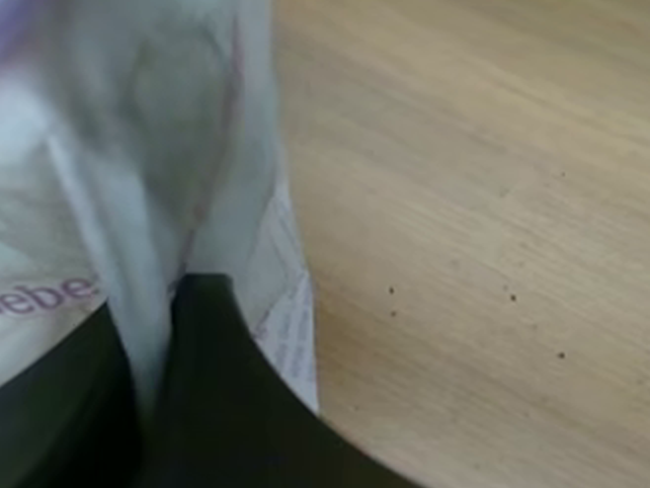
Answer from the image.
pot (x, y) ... can't see any pot
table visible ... yes
